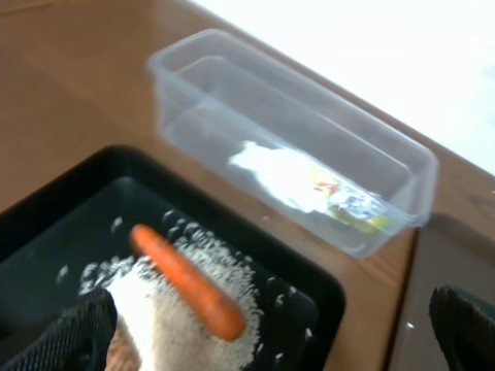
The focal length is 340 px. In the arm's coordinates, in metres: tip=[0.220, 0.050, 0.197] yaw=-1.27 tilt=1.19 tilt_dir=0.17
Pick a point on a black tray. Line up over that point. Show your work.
Black tray: pixel (51, 233)
Going straight down, the gripper lands: below the picture
Error right in the picture: about -0.136 m
Error up in the picture: about 0.120 m
Picture right, in the arm's axes = (cos(yaw), sin(yaw)) = (cos(-1.27), sin(-1.27)) = (0.296, -0.955)
Picture up, in the arm's axes = (-sin(yaw), cos(yaw)) = (0.955, 0.296)
Move = error right * picture right + error up * picture up = -0.136 * (0.296, -0.955) + 0.120 * (0.955, 0.296) = (0.074, 0.165) m
New position = tip + move = (0.220, 0.050) + (0.074, 0.165) = (0.294, 0.215) m
Length of the move = sqrt(0.074^2 + 0.165^2) = 0.181 m
Lined up before moving (within 0.02 m)? 0.181 >= 0.02, so no
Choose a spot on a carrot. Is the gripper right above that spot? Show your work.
Carrot: pixel (218, 312)
Going straight down, the gripper lands: below the picture
Error right in the picture: about 0.014 m
Error up in the picture: about 0.058 m
Picture right, in the arm's axes = (cos(yaw), sin(yaw)) = (cos(-1.27), sin(-1.27)) = (0.296, -0.955)
Picture up, in the arm's axes = (-sin(yaw), cos(yaw)) = (0.955, 0.296)
Move = error right * picture right + error up * picture up = 0.014 * (0.296, -0.955) + 0.058 * (0.955, 0.296) = (0.060, 0.004) m
New position = tip + move = (0.220, 0.050) + (0.060, 0.004) = (0.280, 0.054) m
Length of the move = sqrt(0.060^2 + 0.004^2) = 0.060 m
Lined up (within 0.02 m)? 0.060 >= 0.02, so no
